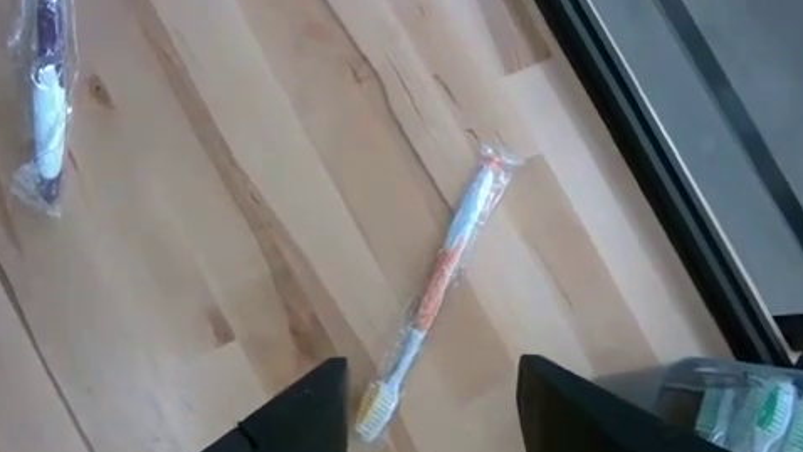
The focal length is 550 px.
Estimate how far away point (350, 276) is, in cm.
30.9
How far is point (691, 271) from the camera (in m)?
0.357
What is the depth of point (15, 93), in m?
0.285
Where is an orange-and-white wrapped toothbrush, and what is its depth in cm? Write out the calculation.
Pixel: (435, 296)
Opposite edges: (358, 436), (503, 150)
Size in pixels = sqrt((503 - 358)^2 + (436 - 150)^2) = 321 px
Real size ≈ 19.3 cm
Depth = focal length * real size / size in pixels = 550 * 19.3 / 321 = 33.1 cm
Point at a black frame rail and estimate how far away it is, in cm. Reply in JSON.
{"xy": [666, 162], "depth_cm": 35.2}
